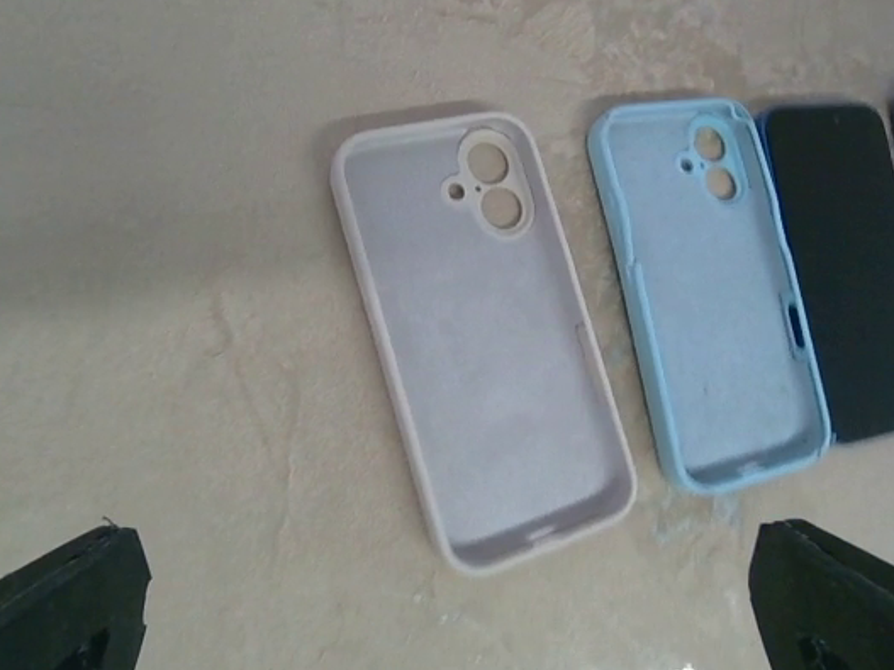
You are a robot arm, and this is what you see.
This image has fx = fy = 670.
Pretend the robot grabs the bare black phone and brings it to the empty light blue case at pixel <708, 292>. Does the gripper carry it left or right in the frame?
Left.
If the robot picked up the empty white case at pixel <479, 333>, which horizontal direction would it need to carry it to reach the bare black phone?
Right.
